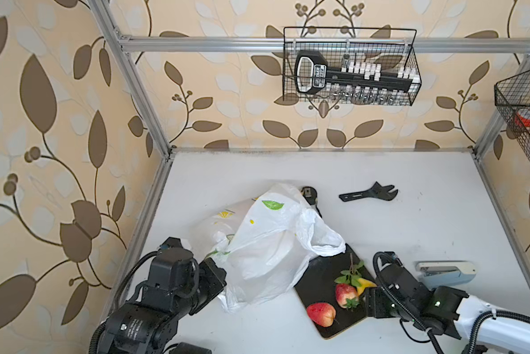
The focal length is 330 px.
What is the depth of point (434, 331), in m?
0.587
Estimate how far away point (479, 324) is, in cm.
53.4
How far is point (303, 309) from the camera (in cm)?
85.1
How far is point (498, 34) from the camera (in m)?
0.927
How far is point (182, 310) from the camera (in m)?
0.542
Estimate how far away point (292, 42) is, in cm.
91.3
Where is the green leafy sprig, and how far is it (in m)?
(352, 275), 0.858 m
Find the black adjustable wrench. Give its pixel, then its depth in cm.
(387, 193), 109.5 cm
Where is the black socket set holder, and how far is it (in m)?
(313, 72), 0.855 m
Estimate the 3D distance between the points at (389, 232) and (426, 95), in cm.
46.8
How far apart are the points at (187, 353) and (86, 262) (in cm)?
38.7
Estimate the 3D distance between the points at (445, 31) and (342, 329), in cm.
84.8
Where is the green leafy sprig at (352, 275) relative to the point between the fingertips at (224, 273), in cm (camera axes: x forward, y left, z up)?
13.3, -30.3, -4.3
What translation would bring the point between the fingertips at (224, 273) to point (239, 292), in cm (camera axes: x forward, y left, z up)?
5.4, -2.4, -6.0
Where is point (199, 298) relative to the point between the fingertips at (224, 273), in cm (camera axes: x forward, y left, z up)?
-13.5, 1.1, -0.9
